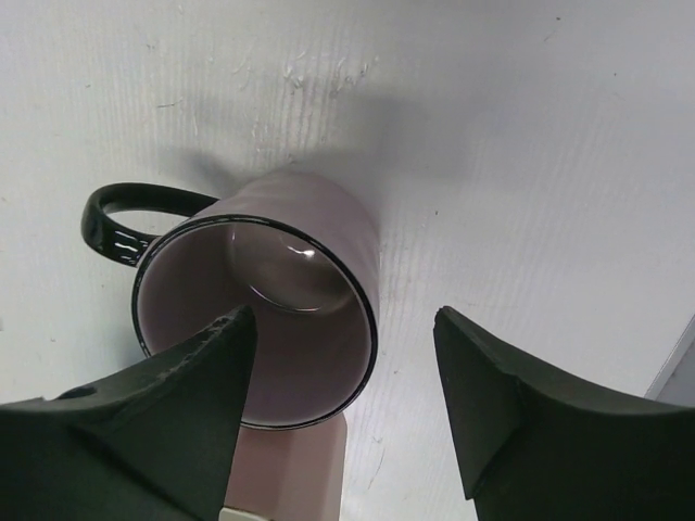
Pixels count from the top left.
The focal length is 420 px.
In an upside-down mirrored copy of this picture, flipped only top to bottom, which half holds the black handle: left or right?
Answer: left
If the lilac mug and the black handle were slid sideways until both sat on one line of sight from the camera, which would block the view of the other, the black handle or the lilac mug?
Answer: the black handle
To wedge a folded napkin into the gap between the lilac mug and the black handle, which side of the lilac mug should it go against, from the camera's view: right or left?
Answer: left
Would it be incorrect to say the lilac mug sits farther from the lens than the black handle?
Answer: no
